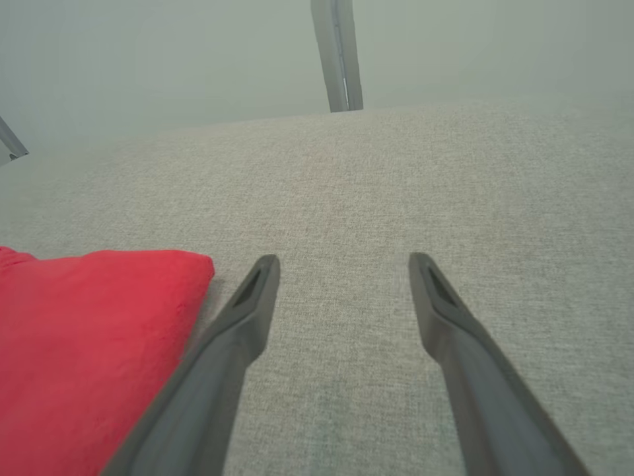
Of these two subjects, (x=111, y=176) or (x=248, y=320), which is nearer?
(x=248, y=320)

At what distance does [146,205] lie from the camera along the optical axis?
29.1cm

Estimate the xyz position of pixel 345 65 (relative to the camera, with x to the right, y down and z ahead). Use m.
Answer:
(0.057, -0.346, 0.649)

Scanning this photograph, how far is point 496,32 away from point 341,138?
0.45 m

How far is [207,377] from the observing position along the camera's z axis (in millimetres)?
67

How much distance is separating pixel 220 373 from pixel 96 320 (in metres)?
0.13

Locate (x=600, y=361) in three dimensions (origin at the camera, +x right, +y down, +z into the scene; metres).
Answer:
(0.121, 0.053, 0.131)

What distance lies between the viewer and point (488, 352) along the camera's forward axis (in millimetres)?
68

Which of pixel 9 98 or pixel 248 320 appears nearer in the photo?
pixel 248 320

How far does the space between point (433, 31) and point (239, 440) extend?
0.67 m

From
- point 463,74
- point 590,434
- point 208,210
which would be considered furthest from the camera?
point 463,74

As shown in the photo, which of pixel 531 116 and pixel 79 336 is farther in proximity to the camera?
pixel 531 116

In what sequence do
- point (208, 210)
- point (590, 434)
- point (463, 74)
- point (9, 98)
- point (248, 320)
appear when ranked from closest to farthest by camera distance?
point (248, 320) < point (590, 434) < point (208, 210) < point (463, 74) < point (9, 98)

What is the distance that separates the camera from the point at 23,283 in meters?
0.20

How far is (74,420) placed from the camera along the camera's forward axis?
0.13 m

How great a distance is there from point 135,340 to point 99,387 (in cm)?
2.3

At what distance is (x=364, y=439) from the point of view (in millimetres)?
132

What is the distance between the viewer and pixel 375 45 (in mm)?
610

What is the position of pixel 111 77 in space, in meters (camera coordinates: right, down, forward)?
(-0.474, -0.373, 0.760)

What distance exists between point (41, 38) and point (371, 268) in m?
0.97

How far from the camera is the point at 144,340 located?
15.5 centimetres

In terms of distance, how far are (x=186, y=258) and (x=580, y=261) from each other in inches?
8.50

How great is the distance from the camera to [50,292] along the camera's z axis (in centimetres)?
18.6
